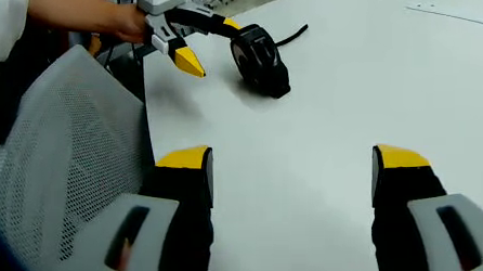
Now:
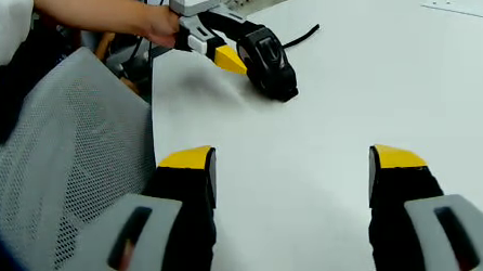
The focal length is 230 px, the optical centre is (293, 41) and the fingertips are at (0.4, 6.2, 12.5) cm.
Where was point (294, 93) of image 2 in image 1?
[287, 90]
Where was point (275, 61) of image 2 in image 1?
[269, 59]
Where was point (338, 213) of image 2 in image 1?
[334, 213]
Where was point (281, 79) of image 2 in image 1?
[274, 77]
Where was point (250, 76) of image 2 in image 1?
[244, 74]
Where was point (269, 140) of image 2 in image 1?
[265, 136]
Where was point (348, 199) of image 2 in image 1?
[343, 200]
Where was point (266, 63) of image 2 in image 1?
[261, 61]
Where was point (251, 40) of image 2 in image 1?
[246, 39]
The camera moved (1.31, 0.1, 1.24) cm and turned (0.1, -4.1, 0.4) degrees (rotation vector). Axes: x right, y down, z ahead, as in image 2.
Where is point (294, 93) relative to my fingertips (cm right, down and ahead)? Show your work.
Match in image 1: (287, 90)
Lens distortion: small
Without the rotation = (287, 90) rotated by (-0.1, 4.1, -0.4) degrees = (304, 90)
Disparity in x = 304 - 294 = 10 px
Pixels from centre = 304 - 293 = 11 px
Depth = (focal length * move right - pixels from centre * move ahead) / disparity = (230 * 1.31 - 11 * 1.24) / 10 = (301.3 - 13.64) / 10 = 287.66 / 10 = 28.8 cm
Right of the camera: about 0.1 cm
Down from the camera: about 6.7 cm
From the fingertips = (right, down, depth) - fingertips = (0.1, 6.7, 28.8) - (0.4, 6.2, 12.5) = (-0.3, 0.5, 16.3) cm
Between the fingers? no
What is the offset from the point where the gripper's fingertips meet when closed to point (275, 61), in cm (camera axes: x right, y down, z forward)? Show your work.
Match in image 1: (269, 59)
Lens distortion: small
Without the rotation = (269, 59) rotated by (-0.1, 4.1, -0.4) degrees = (286, 59)
Disparity in x = 286 - 275 = 11 px
Pixels from centre = 286 - 293 = -7 px
Depth = (focal length * move right - pixels from centre * move ahead) / disparity = (230 * 1.31 - (-7) * 1.24) / 11 = (301.3 - (-8.68)) / 11 = 309.98 / 11 = 28.2 cm
Right of the camera = (x - centre x) * depth / focal length = (275 - 293) * 28.2 / 230 = -2.2 cm
Down from the camera = (y - centre y) * depth / focal length = (61 - 41) * 28.2 / 230 = 2.5 cm
From the fingertips = (right, down, depth) - fingertips = (-2.2, 2.5, 28.2) - (0.4, 6.2, 12.5) = (-2.6, -3.7, 15.7) cm
Between the fingers? no
